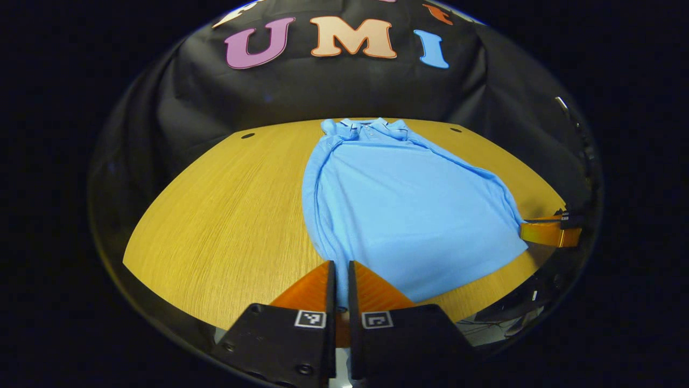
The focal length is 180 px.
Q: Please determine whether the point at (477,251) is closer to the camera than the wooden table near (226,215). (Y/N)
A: Y
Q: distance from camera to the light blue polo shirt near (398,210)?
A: 196 millimeters
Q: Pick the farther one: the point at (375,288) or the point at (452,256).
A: the point at (452,256)
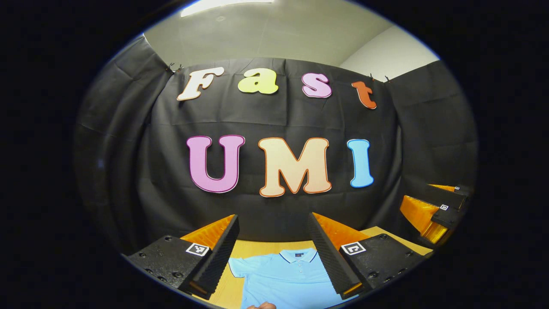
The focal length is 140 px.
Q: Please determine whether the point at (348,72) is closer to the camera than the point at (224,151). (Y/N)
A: N
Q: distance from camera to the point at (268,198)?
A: 589 millimeters
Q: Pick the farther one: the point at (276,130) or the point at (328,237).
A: the point at (276,130)
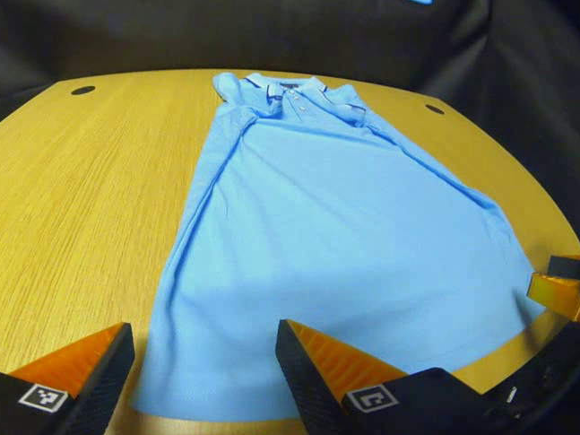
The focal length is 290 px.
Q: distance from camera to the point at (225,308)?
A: 165 millimeters
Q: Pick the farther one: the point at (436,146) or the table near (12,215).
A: the point at (436,146)
